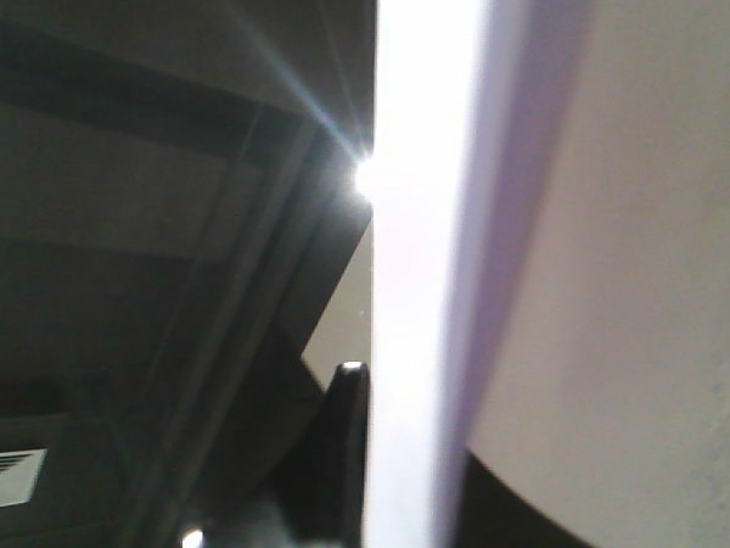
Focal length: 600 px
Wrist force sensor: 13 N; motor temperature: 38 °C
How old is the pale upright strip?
Can't tell from the photo.
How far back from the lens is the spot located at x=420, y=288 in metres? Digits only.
0.078
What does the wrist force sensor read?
13 N
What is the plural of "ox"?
Oxen
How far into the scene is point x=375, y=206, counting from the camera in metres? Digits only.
0.076
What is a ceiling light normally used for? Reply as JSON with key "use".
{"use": "lighting a room"}
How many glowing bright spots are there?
There are two glowing bright spots.
